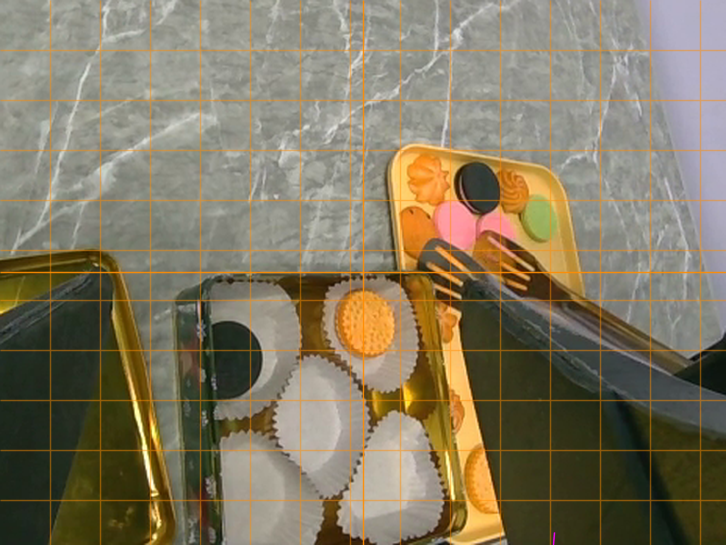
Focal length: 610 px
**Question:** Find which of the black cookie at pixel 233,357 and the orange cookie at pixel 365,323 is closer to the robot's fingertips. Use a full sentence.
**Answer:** Considering the black cookie at pixel 233,357 and the orange cookie at pixel 365,323, the one nearest the gripper tips turns out to be the black cookie.

